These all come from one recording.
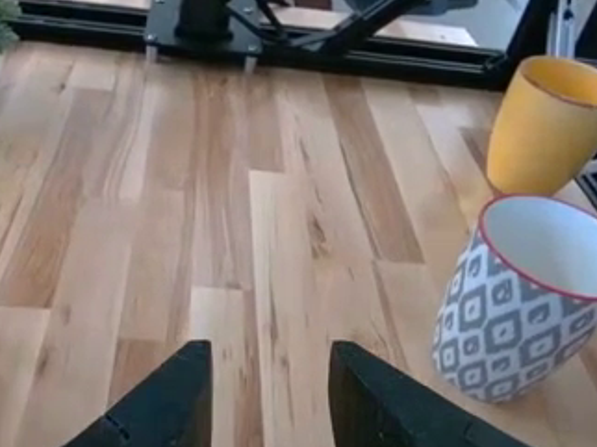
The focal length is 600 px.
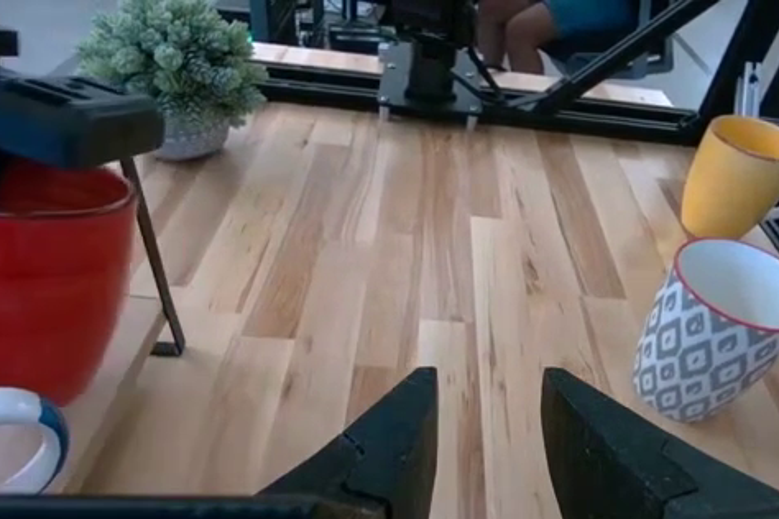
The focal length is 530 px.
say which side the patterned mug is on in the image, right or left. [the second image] Right
